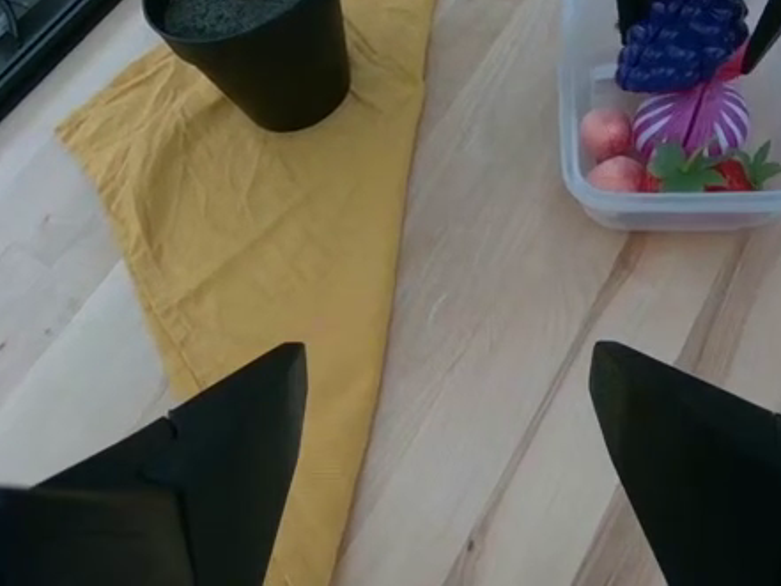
In the eye-in-hand camera, the up/down gap between the gripper's aim and the black pot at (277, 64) is 56 millimeters up.
The axial distance from the jaws to the pink striped ball is 200 millimeters.
The lateral and vertical move bringing the gripper in line with the pink striped ball is 139 millimeters right and 31 millimeters up.
The approach depth from the fingertips to the black pot is about 256 millimeters.
I need to move sideways to line up with the black pot, and the move is 83 millimeters left.
